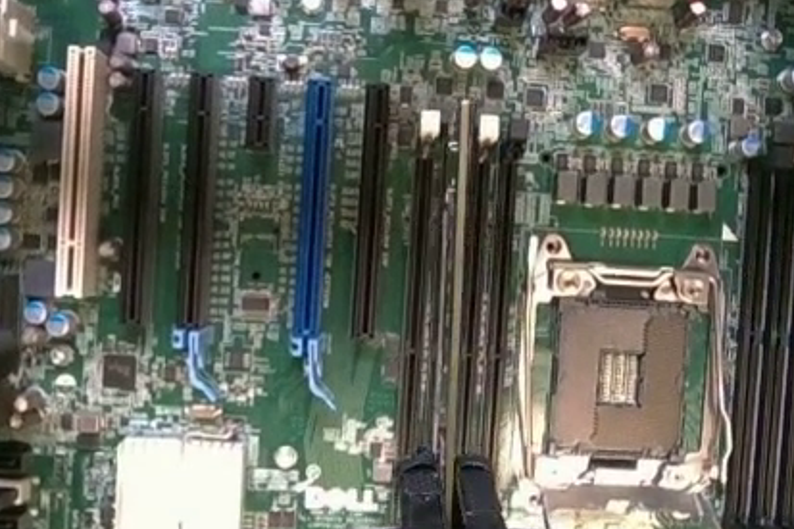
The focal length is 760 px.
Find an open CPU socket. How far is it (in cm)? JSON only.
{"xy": [625, 366], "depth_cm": 28.0}
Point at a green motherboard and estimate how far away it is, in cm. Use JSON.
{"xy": [252, 341], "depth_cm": 27.5}
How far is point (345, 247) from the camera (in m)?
0.28
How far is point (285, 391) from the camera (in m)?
0.28
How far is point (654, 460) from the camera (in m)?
0.28
